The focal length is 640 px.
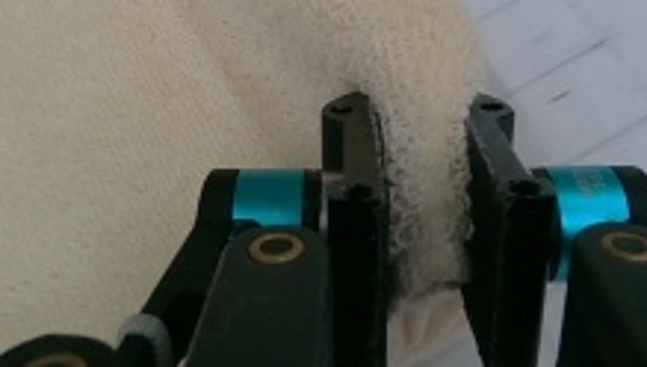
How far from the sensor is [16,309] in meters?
0.137

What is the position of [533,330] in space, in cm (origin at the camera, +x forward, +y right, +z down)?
(8.4, 2.7, 1.9)

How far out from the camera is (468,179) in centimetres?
9.7

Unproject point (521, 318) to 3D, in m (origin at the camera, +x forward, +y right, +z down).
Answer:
(0.084, 0.026, 0.017)

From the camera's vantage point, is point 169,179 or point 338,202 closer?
point 338,202

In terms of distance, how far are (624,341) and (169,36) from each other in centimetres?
12.1

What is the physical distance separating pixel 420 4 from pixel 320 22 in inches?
0.74

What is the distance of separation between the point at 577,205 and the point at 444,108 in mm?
30

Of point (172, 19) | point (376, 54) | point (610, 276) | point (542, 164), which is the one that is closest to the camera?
point (610, 276)

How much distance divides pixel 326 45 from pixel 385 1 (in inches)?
0.54

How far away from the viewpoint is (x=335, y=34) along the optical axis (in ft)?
0.379

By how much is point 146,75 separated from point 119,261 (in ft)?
0.136

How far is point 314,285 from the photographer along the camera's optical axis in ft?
0.216

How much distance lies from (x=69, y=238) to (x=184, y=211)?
0.028 meters

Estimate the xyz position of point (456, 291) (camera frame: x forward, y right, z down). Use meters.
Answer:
(0.099, 0.020, 0.016)

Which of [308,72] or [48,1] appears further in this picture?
[48,1]

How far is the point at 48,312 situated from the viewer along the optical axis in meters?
0.136

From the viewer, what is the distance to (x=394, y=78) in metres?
0.107

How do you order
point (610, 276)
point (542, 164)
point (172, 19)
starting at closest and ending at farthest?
point (610, 276), point (542, 164), point (172, 19)

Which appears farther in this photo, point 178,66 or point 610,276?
point 178,66

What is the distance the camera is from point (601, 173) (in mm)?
84

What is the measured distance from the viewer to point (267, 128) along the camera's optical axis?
0.130 metres

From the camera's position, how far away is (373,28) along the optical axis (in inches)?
4.37
